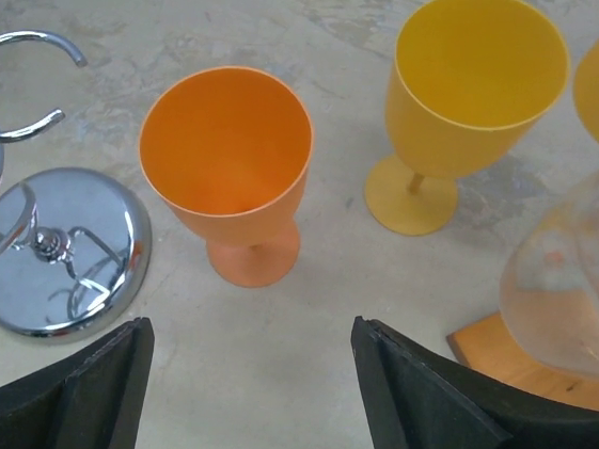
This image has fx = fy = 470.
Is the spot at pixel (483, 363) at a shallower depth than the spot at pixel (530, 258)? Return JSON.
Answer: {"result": false}
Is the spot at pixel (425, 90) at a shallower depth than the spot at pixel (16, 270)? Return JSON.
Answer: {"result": true}
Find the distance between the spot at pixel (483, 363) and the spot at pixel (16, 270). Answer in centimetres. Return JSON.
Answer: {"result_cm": 35}
